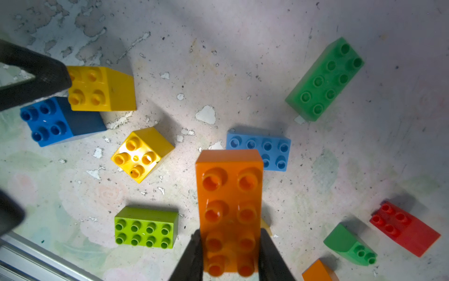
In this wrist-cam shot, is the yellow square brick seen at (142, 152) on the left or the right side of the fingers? left
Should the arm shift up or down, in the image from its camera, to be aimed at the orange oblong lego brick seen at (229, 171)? up
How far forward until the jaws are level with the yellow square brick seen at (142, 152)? approx. 2.1 inches
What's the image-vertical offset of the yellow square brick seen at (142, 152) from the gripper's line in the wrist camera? up 0.9 inches
